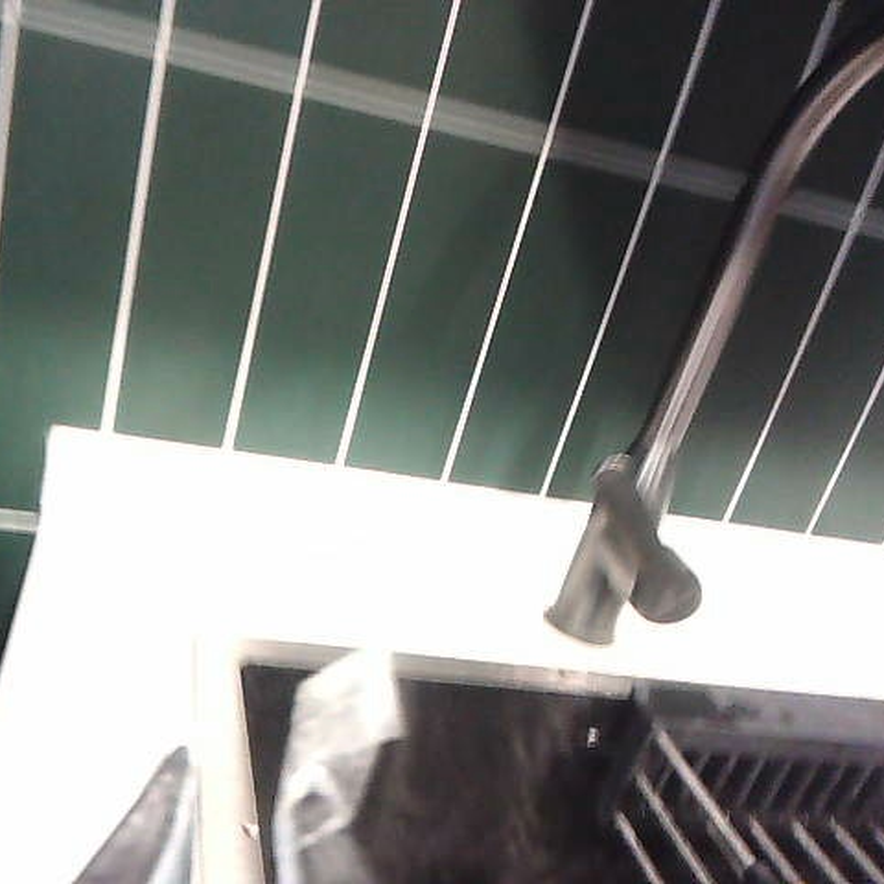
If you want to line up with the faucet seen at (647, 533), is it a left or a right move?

right

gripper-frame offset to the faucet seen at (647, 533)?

right by 7.1 inches, down by 7.1 inches, forward by 12.1 inches

